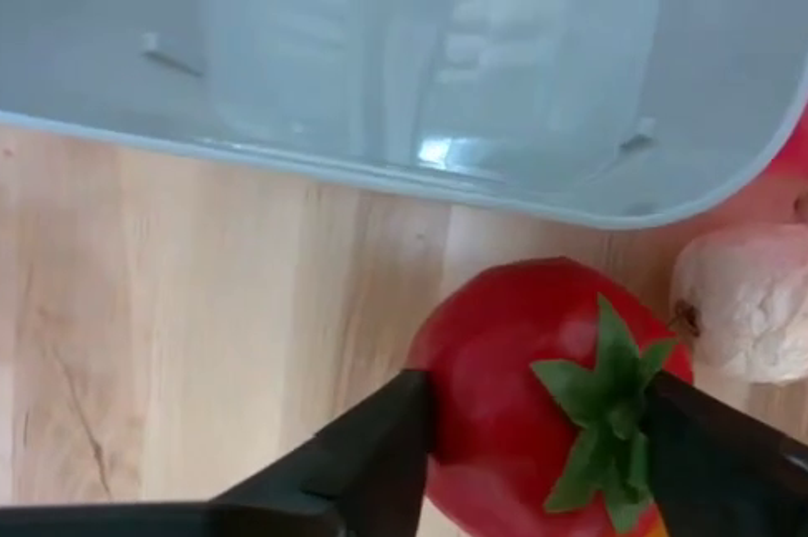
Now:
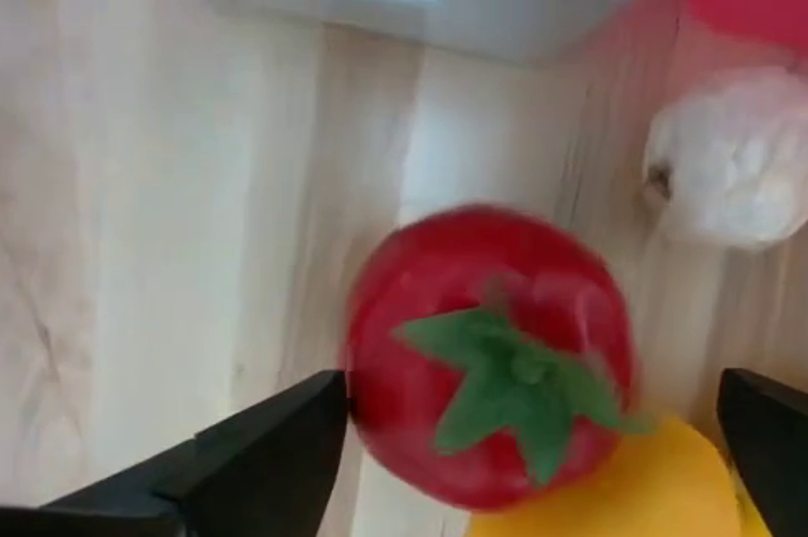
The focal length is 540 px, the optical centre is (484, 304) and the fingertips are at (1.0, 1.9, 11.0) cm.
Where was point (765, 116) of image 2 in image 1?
[789, 270]
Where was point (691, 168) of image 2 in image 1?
[717, 312]
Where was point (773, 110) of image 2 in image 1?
[796, 264]
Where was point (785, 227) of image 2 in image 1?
out of view
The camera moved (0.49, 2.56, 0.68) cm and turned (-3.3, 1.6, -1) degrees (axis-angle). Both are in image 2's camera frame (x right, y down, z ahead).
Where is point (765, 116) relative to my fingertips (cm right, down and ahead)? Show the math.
Match in image 1: (789, 270)
Lens distortion: small
With the camera's turn undone = (789, 270) rotated by (3.3, -1.6, 1) degrees = (772, 245)
Shift in y = 245 - 116 = 129 px
Pixels from centre = 245 - 304 = -59 px
Depth = (focal length * move down - pixels from centre * move ahead) / shift = (540 * 2.56 - (-59) * 0.68) / 129 = (1382.4 - (-40.12)) / 129 = 1422.52 / 129 = 11.0 cm
Right of the camera = (x - centre x) * depth / focal length = (765 - 484) * 11.0 / 540 = 5.7 cm
Down from the camera = (y - centre y) * depth / focal length = (116 - 304) * 11.0 / 540 = -3.8 cm
Offset = (right, down, depth) - fingertips = (5.7, -3.8, 11.0) - (1.0, 1.9, 11.0) = (4.7, -5.7, 0.0) cm
Between the fingers? no
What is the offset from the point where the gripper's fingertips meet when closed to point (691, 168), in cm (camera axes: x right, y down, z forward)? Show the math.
Match in image 1: (717, 312)
Lens distortion: small
With the camera's turn undone = (717, 312) rotated by (3.3, -1.6, 1) degrees = (700, 285)
Shift in y = 285 - 168 = 117 px
Pixels from centre = 285 - 304 = -19 px
Depth = (focal length * move down - pixels from centre * move ahead) / shift = (540 * 2.56 - (-19) * 0.68) / 117 = (1382.4 - (-12.92)) / 117 = 1395.32 / 117 = 11.9 cm
Right of the camera = (x - centre x) * depth / focal length = (691 - 484) * 11.9 / 540 = 4.6 cm
Down from the camera = (y - centre y) * depth / focal length = (168 - 304) * 11.9 / 540 = -3.0 cm
Offset = (right, down, depth) - fingertips = (4.6, -3.0, 11.9) - (1.0, 1.9, 11.0) = (3.6, -4.9, 0.9) cm
Between the fingers? no
